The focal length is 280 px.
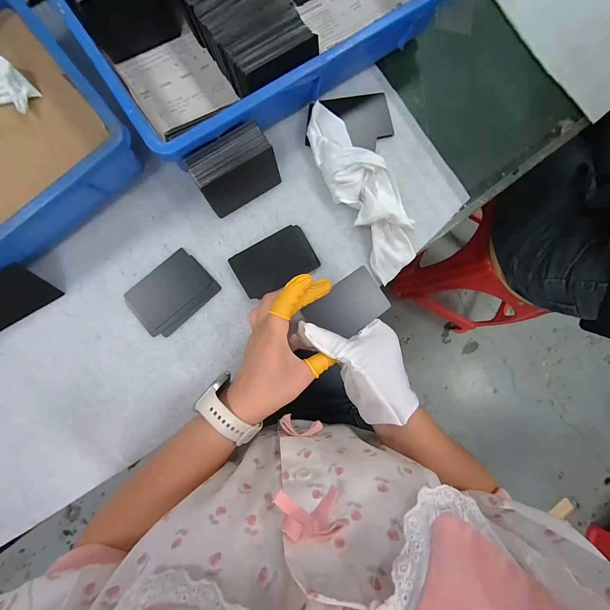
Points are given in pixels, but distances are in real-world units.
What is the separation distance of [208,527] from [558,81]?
61.8 cm

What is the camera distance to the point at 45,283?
0.303m

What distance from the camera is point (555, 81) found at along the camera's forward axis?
36.8 centimetres

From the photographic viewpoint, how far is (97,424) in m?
0.316

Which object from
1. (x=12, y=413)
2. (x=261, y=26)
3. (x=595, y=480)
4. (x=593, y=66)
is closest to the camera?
(x=261, y=26)

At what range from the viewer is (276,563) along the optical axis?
0.551 feet

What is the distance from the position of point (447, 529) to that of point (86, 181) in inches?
15.40

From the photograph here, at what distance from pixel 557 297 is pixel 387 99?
48.8 centimetres

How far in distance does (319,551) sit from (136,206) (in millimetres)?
363

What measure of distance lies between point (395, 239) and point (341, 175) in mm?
97

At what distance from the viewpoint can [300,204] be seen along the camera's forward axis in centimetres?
33.8

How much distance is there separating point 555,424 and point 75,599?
145.5 cm

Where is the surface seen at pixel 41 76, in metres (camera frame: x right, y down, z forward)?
(-0.265, -0.230, 0.283)

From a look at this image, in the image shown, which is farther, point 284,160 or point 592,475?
point 592,475

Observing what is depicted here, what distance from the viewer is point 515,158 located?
1.181ft

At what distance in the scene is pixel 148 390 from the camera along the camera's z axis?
317mm

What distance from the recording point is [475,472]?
0.289 m

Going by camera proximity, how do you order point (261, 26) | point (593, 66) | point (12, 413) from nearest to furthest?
point (261, 26) < point (12, 413) < point (593, 66)

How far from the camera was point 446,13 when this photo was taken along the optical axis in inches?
14.07

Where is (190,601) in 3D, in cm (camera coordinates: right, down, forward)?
(-6.1, 15.8, 15.0)

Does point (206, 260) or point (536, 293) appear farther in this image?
point (536, 293)

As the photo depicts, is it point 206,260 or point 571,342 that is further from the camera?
point 571,342

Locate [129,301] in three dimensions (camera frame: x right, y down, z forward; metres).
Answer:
(-0.199, -0.003, 0.320)
